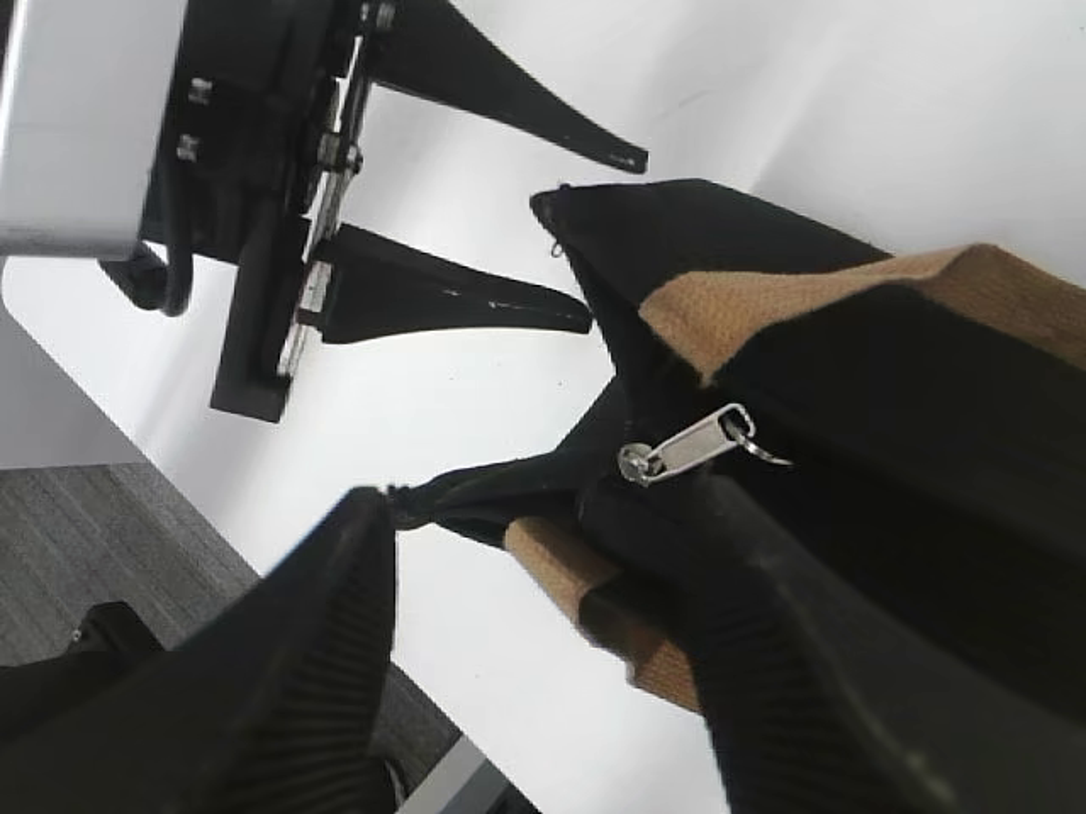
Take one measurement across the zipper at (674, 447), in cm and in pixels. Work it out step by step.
Physical size ≈ 3.1 cm
Edge pixels: (618, 455), (754, 436)
Apparent size = √((754 − 618)² + (455 − 436)²) = 137 px
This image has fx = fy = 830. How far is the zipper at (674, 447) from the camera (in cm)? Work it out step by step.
Distance from the camera = focal length × physical size ÷ apparent size = 830 × 3.1 ÷ 137 = 18.8 cm
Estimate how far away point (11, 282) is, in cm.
63.6
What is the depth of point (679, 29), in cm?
38.6
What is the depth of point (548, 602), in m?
0.42
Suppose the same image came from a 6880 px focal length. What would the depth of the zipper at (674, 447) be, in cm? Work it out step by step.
Distance from the camera = focal length × physical size ÷ apparent size = 6880 × 3.1 ÷ 137 = 155.7 cm
